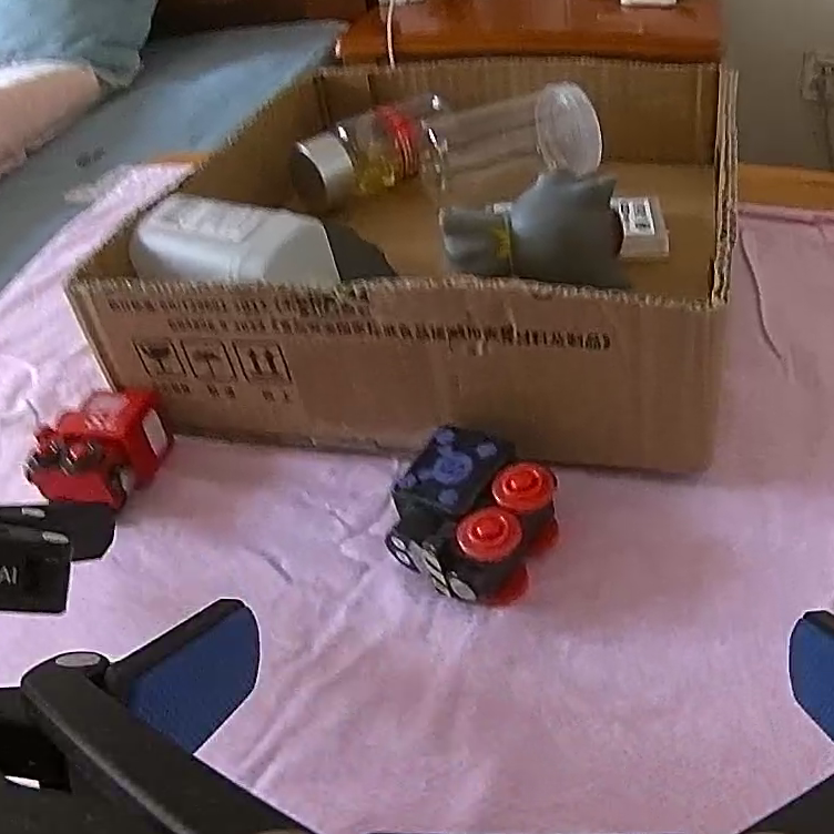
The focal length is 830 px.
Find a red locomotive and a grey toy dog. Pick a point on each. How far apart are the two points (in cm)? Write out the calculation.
Red locomotive: at (101, 448), depth ≈ 28.9 cm
Grey toy dog: at (557, 233), depth ≈ 31.8 cm
Difference across the image ≈ 19.4 cm
Depth difference = 31.8 − 28.9 = 2.9 cm
Total distance = √(difference across the image² + depth difference²) = √(19.4² + 2.9²) = 19.6 cm
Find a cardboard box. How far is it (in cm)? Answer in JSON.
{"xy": [595, 378], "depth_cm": 26.7}
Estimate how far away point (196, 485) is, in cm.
30.9
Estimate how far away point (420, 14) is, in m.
0.985
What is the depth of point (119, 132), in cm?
82.9
